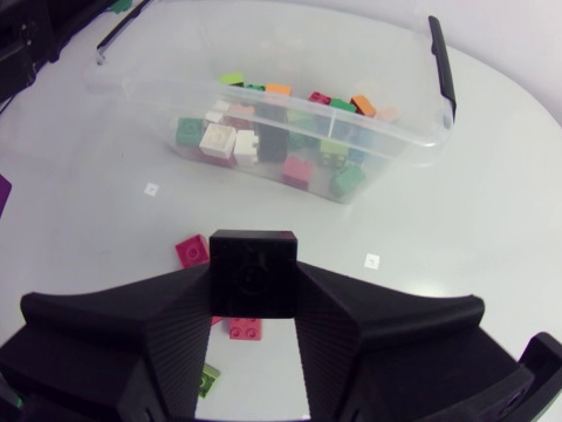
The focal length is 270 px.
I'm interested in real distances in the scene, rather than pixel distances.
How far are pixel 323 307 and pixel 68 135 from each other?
517 mm

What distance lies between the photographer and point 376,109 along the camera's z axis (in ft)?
1.005

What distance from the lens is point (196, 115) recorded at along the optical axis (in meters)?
0.190

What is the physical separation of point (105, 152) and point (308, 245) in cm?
32.5

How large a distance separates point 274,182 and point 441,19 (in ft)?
1.559

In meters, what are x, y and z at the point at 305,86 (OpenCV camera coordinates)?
(0.034, -0.161, 0.320)

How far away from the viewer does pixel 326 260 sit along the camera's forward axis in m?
0.281

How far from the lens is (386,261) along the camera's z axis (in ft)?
0.910

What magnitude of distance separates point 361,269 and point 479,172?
0.232m

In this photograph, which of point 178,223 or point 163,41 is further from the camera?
point 178,223

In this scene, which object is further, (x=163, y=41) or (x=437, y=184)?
(x=437, y=184)

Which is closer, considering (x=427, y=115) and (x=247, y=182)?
(x=427, y=115)

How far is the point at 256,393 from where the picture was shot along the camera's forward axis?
9.45 inches

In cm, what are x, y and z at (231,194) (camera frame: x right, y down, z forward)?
(-5.8, -2.0, 30.8)

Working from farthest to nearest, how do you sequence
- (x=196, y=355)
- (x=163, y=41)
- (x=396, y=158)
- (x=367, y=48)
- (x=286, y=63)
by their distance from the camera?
(x=286, y=63), (x=367, y=48), (x=163, y=41), (x=396, y=158), (x=196, y=355)

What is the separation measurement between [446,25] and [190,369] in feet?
2.035

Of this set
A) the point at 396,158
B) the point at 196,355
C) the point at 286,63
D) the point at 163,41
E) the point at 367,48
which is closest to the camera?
the point at 196,355

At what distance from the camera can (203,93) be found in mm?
140

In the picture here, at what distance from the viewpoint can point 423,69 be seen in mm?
161

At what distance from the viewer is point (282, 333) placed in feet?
0.853

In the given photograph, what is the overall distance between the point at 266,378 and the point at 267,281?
0.217 m

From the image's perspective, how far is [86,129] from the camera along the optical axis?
0.356 m

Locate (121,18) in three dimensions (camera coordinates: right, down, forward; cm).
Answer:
(-41.6, -51.5, 47.5)
